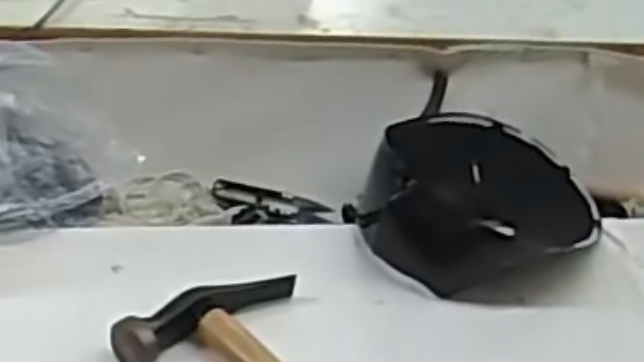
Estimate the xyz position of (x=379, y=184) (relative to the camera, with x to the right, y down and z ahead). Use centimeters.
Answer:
(4.3, 0.2, 79.5)

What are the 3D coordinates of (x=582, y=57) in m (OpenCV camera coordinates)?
(0.224, -0.109, 0.912)

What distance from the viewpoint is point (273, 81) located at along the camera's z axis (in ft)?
2.814

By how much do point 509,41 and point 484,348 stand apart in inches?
11.30

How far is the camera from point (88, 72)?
79.6cm

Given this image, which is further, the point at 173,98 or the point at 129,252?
the point at 173,98

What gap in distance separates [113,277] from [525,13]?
452 millimetres

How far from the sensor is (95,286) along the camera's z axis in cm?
71.4

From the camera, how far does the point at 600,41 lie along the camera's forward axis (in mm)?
917

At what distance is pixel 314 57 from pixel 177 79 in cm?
12.0

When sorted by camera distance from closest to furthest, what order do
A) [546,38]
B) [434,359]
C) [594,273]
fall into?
[434,359] < [594,273] < [546,38]

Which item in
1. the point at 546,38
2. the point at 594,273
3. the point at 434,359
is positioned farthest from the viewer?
the point at 546,38

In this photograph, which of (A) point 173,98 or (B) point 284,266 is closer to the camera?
(B) point 284,266

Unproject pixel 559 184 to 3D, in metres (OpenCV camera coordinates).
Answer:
(0.196, 0.001, 0.887)

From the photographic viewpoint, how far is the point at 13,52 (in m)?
0.663

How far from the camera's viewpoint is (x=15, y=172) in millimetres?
727

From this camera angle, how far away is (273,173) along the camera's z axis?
863 mm

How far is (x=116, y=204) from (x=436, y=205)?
25.7cm

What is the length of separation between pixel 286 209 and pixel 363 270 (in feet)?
0.371

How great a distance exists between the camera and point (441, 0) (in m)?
0.915

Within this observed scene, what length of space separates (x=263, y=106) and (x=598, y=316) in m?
0.306

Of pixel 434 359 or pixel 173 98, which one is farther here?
pixel 173 98

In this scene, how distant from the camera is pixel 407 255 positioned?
0.764 meters
